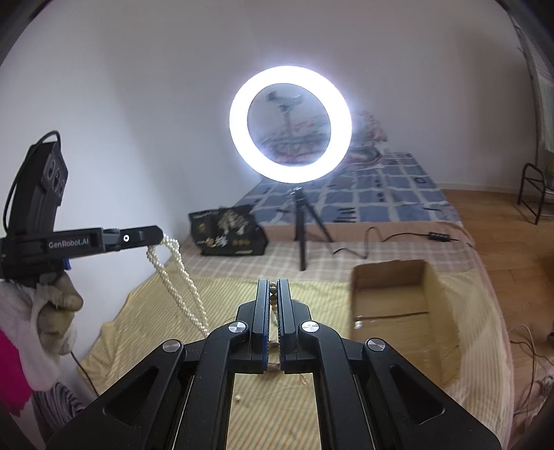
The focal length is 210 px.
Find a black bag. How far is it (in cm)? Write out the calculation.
Location: (224, 232)
Edge pixels: (225, 208), (231, 255)
Apparent span = sqrt((231 - 225)^2 + (255 - 208)^2) = 47 px
True span ≈ 14.4 cm
Depth = focal length * true span / apparent span = 210 * 14.4 / 47 = 64.3 cm
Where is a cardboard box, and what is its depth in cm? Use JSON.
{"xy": [399, 302], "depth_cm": 34.8}
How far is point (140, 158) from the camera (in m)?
0.59
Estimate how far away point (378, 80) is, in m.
1.10
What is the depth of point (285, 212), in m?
0.84
